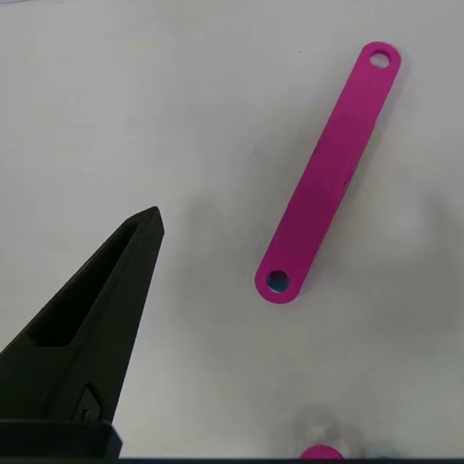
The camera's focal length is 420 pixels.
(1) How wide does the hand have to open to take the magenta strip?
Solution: Roughly 20 millimetres.
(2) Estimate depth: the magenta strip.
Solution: Roughly 180 millimetres.
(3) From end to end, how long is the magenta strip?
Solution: Roughly 129 millimetres.
